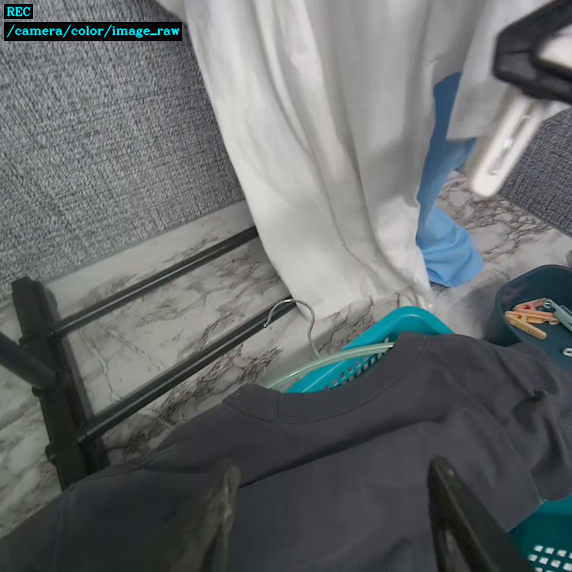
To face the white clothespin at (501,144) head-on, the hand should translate 7.6 cm to the right and 7.9 cm up.
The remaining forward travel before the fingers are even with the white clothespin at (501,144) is 8.6 cm.
